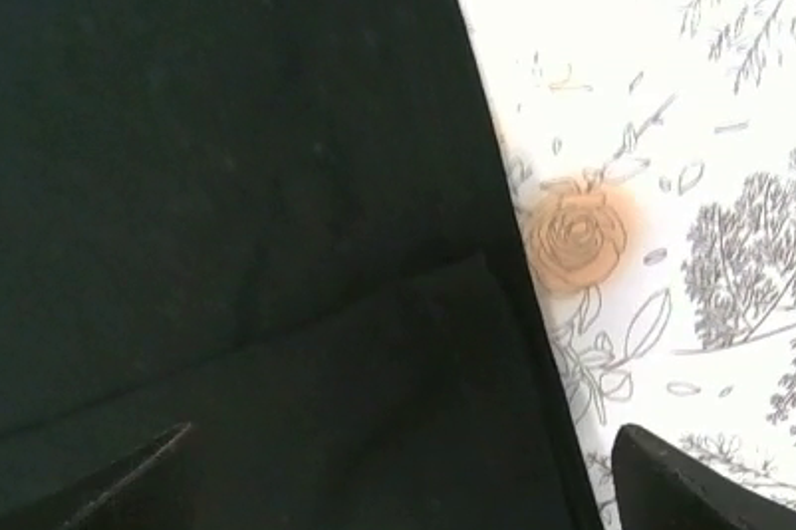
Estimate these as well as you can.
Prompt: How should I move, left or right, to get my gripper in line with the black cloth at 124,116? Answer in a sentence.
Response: Compared with the jaws, the black cloth at 124,116 is off to the left.

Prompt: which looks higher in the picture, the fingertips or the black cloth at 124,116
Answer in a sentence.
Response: The black cloth at 124,116 is higher in the picture.

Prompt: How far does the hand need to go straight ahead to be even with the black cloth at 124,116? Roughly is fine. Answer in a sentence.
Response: Depth-wise, along the approach, the black cloth at 124,116 lies in front of the fingers by 11 cm.

